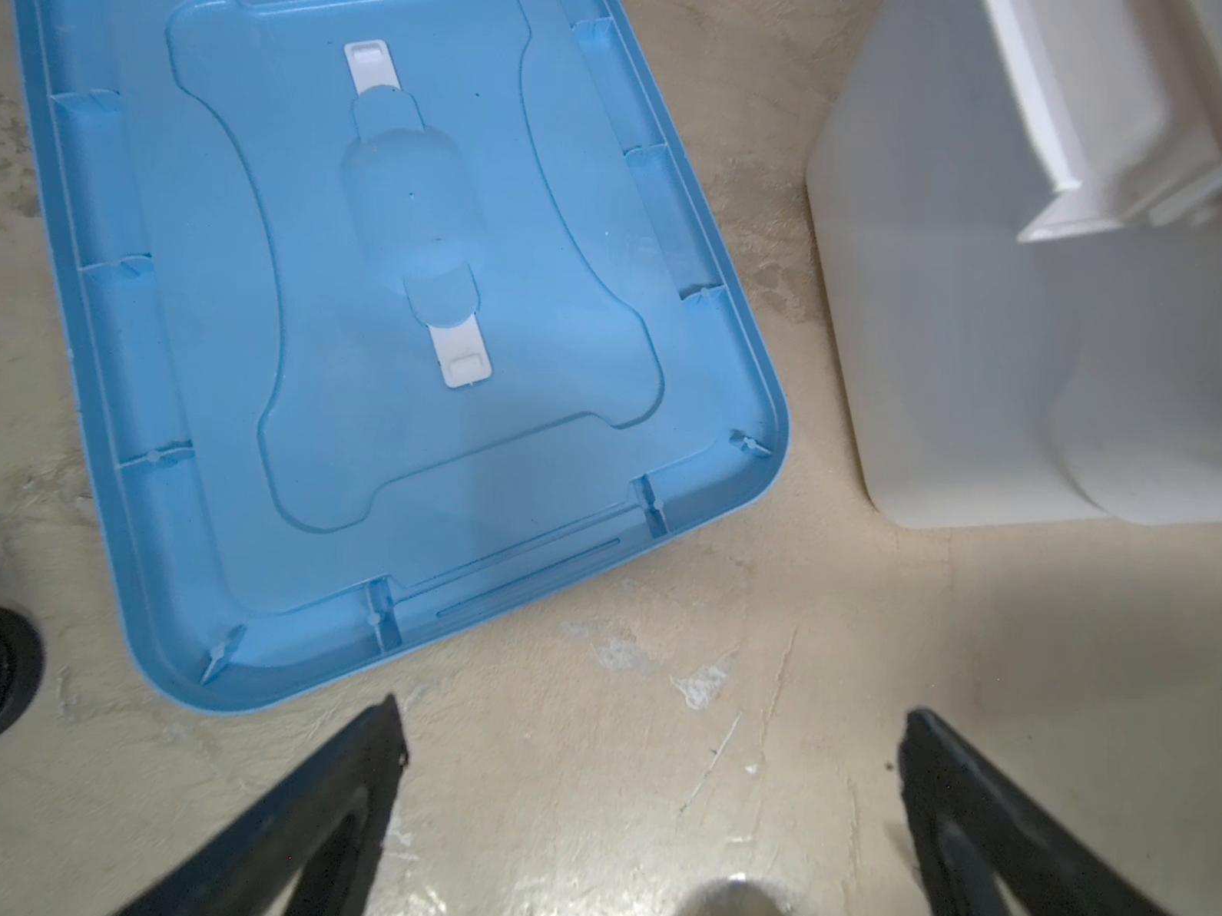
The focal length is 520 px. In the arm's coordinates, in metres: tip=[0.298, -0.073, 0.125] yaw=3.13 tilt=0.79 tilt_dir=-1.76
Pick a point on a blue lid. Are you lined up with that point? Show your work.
Blue lid: pixel (425, 375)
Spot straight below the gripper: (592, 681)
Offset right in the image ≈ -0.071 m
Offset up in the image ≈ 0.109 m
Image right, in the arm's axes = (cos(yaw), sin(yaw)) = (cos(3.13), sin(3.13)) = (-1.000, 0.012)
Image up, in the arm's axes = (-sin(yaw), cos(yaw)) = (-0.012, -1.000)
Move = offset right * image right + offset up * image up = -0.071 * (-1.000, 0.012) + 0.109 * (-0.012, -1.000) = (0.070, -0.110) m
New position = tip + move = (0.298, -0.073) + (0.070, -0.110) = (0.368, -0.183) m
Distance to move = sqrt(0.070^2 + (-0.110)^2) = 0.130 m
Lined up (within 0.02 m)? 0.130 >= 0.02, so no
